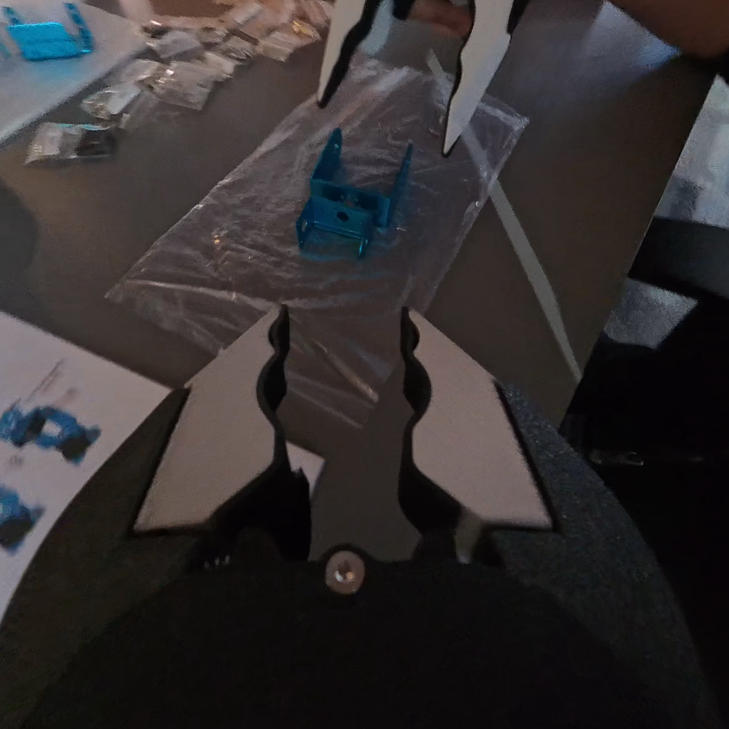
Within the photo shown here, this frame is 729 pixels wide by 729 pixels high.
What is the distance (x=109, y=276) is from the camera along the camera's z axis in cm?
21.1

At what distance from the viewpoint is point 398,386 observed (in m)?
0.198

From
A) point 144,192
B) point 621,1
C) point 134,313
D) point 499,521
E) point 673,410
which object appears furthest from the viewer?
point 621,1

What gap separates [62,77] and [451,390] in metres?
0.421

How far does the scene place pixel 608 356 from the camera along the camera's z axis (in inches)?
14.89

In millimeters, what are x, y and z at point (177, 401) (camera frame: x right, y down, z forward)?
(-47, 9, 86)

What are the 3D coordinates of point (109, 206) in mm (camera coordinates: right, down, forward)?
(-179, -111, 232)

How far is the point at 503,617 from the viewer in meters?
0.050

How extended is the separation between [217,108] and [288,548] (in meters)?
0.329

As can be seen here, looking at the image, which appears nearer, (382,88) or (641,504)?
(641,504)

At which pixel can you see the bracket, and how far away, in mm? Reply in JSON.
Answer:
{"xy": [341, 213], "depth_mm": 223}

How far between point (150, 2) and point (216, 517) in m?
0.526

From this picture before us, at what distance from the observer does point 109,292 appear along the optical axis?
0.679 ft

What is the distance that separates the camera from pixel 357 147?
0.267 m

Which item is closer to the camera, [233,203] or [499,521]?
[499,521]

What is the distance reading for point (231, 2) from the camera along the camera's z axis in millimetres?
340

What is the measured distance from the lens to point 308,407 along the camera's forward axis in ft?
0.623

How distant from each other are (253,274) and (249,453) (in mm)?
169
